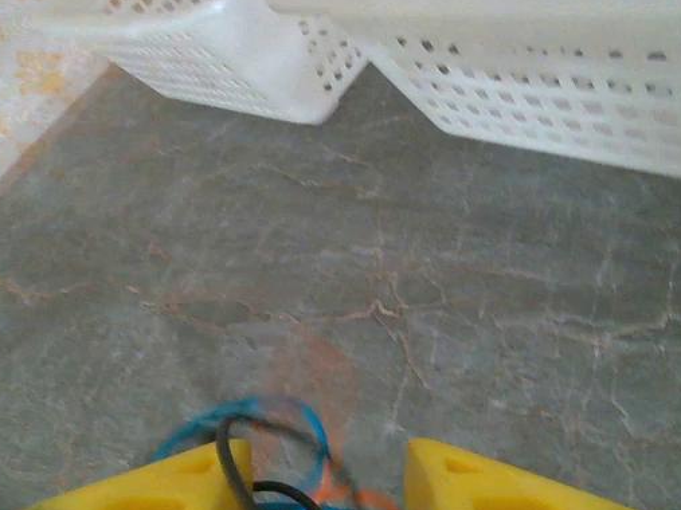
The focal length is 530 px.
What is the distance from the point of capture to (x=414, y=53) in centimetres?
19.0

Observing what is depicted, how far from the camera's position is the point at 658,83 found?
5.58 inches

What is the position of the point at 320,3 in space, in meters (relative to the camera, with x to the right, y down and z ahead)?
(-0.007, -0.081, 0.170)

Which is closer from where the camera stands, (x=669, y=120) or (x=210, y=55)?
(x=669, y=120)

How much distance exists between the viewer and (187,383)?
0.816 ft

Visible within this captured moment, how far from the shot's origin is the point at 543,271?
7.84 inches

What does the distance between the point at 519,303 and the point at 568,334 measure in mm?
21

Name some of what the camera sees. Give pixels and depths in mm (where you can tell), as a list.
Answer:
- cables (296,497)
- counter (457,285): 213 mm

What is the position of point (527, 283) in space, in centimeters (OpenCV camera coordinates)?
(7.0, 1.1, 20.0)

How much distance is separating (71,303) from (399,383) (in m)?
0.239

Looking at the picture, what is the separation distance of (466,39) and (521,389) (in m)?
0.116

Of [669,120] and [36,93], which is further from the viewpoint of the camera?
[36,93]

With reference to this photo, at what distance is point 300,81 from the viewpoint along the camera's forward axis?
0.924 feet

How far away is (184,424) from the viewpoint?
9.25 inches

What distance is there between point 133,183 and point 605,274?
1.065 feet

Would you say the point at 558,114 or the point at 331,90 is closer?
the point at 558,114

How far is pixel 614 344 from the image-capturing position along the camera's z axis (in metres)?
0.173

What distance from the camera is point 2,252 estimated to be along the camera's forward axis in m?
0.426
